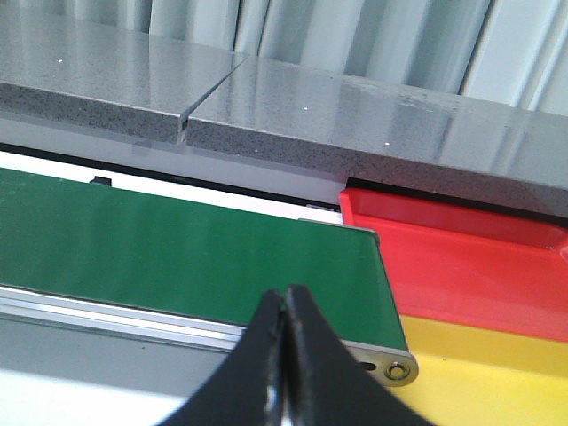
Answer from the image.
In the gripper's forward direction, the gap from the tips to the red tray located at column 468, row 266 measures 34 centimeters.
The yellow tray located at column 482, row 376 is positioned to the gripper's right.
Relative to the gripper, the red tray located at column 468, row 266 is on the right.
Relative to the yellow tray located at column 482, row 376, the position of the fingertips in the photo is higher.
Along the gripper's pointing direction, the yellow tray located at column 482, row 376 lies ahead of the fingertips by 18 centimeters.
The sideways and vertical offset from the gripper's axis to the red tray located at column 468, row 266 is 21 centimeters right and 17 centimeters down.
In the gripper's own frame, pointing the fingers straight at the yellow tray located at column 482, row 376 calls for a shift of 16 centimeters right and 18 centimeters down.
